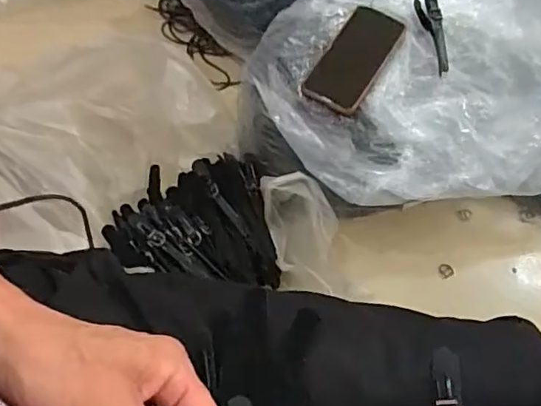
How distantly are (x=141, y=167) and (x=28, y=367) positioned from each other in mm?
632

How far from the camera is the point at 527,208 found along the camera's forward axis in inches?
33.11

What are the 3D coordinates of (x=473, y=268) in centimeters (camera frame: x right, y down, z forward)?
(30.0, 9.6, 80.3)

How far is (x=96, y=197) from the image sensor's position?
2.503ft

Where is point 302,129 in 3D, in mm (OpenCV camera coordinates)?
(43, -95, 741)

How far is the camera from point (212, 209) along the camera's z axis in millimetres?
762

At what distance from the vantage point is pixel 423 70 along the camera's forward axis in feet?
2.475

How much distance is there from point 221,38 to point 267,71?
0.813ft

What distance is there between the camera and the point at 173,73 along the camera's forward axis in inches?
31.84

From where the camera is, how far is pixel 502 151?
2.281 ft

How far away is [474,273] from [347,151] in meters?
0.279

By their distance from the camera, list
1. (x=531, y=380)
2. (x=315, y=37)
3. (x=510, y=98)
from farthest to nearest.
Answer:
1. (x=315, y=37)
2. (x=510, y=98)
3. (x=531, y=380)

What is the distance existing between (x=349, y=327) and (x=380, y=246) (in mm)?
442

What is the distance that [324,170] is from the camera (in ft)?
2.364

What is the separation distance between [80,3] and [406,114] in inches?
25.97

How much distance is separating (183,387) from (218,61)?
0.810 meters

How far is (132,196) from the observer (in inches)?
33.65

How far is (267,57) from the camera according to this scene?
78.0cm

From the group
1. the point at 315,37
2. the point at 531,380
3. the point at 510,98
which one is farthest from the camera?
the point at 315,37

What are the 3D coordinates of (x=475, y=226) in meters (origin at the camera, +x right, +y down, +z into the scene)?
(0.312, 0.036, 0.830)

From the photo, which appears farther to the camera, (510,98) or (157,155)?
(157,155)

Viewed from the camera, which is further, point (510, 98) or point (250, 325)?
point (510, 98)

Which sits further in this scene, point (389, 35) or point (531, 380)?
point (389, 35)
